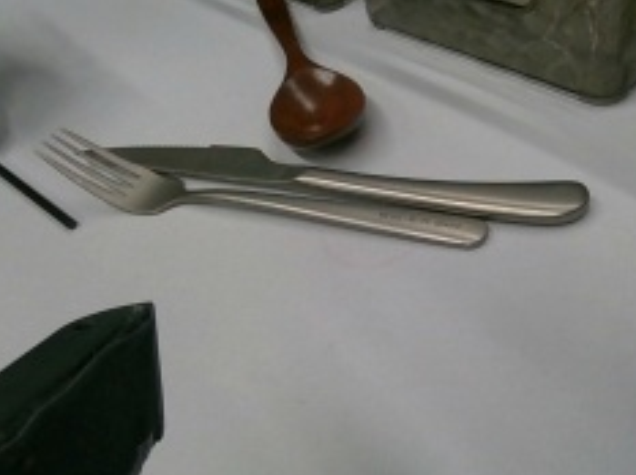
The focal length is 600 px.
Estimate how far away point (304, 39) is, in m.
0.32
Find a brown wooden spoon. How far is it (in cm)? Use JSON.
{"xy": [320, 99], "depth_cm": 24.3}
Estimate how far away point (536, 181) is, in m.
0.21
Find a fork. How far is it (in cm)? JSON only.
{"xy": [118, 181], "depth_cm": 26.6}
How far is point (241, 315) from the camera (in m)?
0.20
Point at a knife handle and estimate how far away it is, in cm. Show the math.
Position in the image: (541, 203)
Edges: (322, 190), (587, 204)
Span in the image = √((587 − 322)² + (204 − 190)²) = 265 px
Physical span ≈ 9.6 cm
Depth = focal length × physical span / span in the image = 600 × 9.6 / 265 = 21.7 cm
